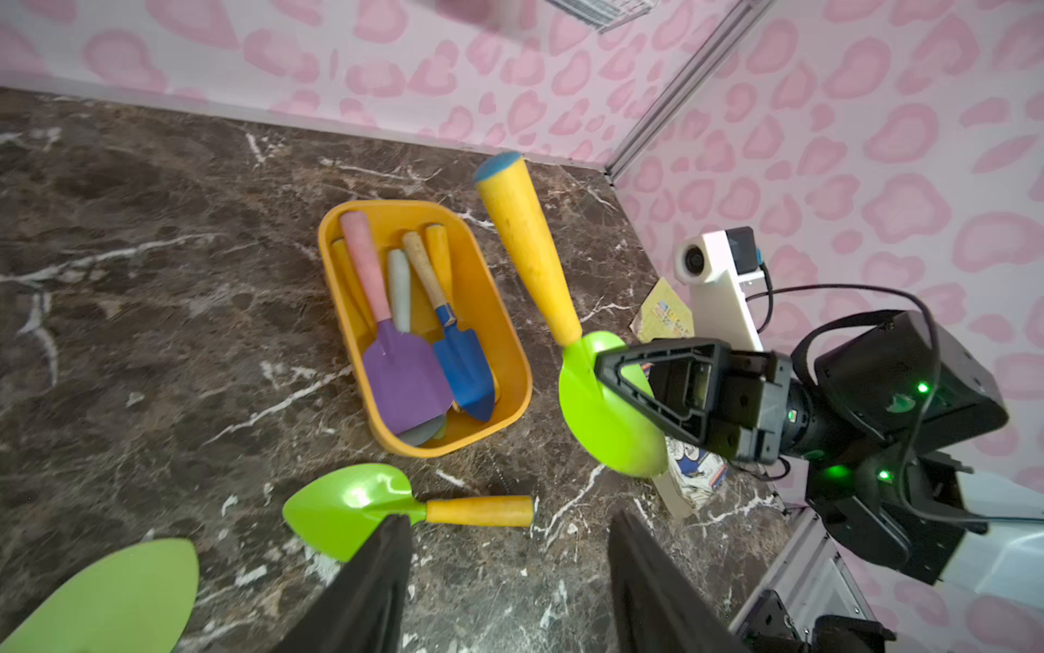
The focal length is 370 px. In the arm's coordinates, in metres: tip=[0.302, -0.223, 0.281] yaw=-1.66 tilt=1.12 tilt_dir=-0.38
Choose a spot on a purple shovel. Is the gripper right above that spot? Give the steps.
Purple shovel: pixel (406, 373)
Where the gripper would land: (335, 563)
Offset right in the image ≈ 0.022 m
Offset up in the image ≈ 0.147 m
Image right, in the arm's axes = (cos(yaw), sin(yaw)) = (cos(-1.66), sin(-1.66)) = (-0.089, -0.996)
Image up, in the arm's axes = (-sin(yaw), cos(yaw)) = (0.996, -0.089)
Move = offset right × image right + offset up × image up = 0.022 × (-0.089, -0.996) + 0.147 × (0.996, -0.089) = (0.144, -0.035) m
Target = tip + move = (0.302, -0.223) + (0.144, -0.035) = (0.446, -0.258) m
Length of the move = √(0.144² + (-0.035)²) = 0.148 m
Lined up (within 0.02 m)? 0.148 ≥ 0.02, so no
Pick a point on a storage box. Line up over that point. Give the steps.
Storage box: pixel (510, 362)
Where the gripper would land: (335, 563)
Offset right in the image ≈ 0.125 m
Offset up in the image ≈ 0.174 m
Image right, in the arm's axes = (cos(yaw), sin(yaw)) = (cos(-1.66), sin(-1.66)) = (-0.089, -0.996)
Image up, in the arm's axes = (-sin(yaw), cos(yaw)) = (0.996, -0.089)
Move = offset right × image right + offset up × image up = 0.125 × (-0.089, -0.996) + 0.174 × (0.996, -0.089) = (0.162, -0.140) m
Target = tip + move = (0.302, -0.223) + (0.162, -0.140) = (0.464, -0.363) m
Length of the move = √(0.162² + (-0.140)²) = 0.214 m
Lined up before the move (within 0.02 m)? 0.214 ≥ 0.02, so no
